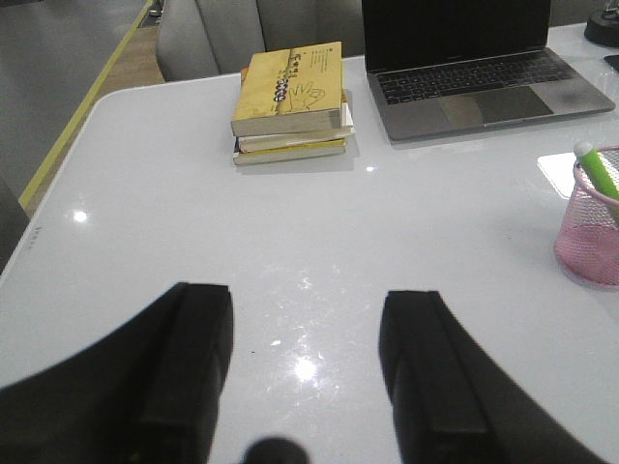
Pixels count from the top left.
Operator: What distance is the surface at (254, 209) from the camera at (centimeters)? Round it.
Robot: 58 centimeters
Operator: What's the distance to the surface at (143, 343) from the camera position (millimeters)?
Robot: 85 millimeters
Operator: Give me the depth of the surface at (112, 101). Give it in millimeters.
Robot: 845 millimeters
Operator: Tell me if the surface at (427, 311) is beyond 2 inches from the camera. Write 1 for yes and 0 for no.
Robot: 1
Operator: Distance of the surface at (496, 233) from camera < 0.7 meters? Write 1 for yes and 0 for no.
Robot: 1
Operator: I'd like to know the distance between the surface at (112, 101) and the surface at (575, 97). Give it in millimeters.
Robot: 742 millimeters
